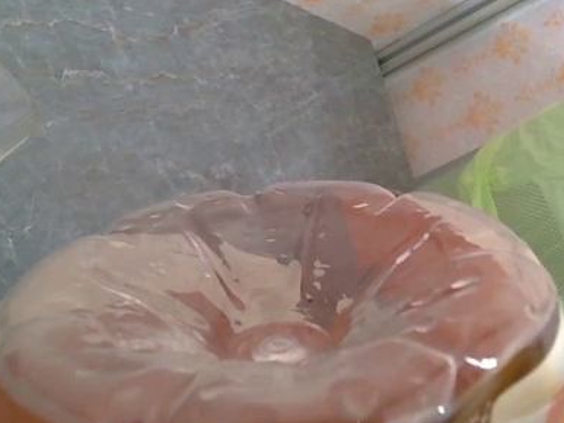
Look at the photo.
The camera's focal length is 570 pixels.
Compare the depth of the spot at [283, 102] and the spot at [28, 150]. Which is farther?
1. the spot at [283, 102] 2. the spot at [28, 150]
1. the spot at [283, 102]
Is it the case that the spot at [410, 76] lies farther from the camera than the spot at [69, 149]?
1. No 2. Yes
2. Yes
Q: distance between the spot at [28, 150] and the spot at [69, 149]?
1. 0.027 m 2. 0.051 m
1. 0.027 m
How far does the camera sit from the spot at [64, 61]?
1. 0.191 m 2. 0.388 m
2. 0.388 m
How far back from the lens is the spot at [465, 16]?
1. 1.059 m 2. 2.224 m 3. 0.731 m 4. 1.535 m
3. 0.731 m
